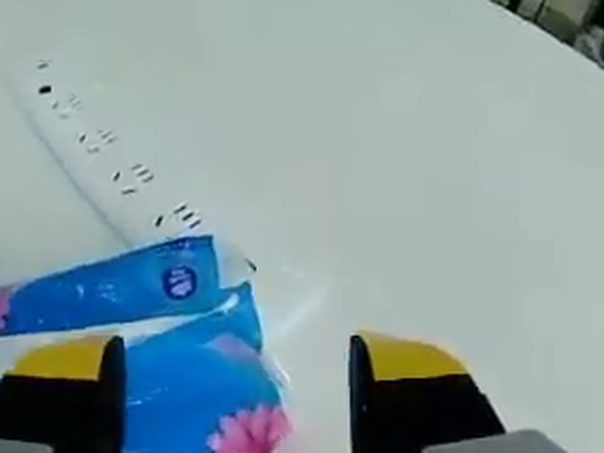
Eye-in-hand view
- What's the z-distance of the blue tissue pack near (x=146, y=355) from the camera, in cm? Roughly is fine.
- 15 cm
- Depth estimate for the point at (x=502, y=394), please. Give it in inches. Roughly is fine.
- 9 in
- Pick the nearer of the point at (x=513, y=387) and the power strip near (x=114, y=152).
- The point at (x=513, y=387)
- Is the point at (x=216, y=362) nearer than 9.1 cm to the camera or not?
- No
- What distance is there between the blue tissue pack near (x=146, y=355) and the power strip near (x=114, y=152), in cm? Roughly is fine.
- 17 cm
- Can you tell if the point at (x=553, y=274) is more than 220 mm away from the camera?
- Yes
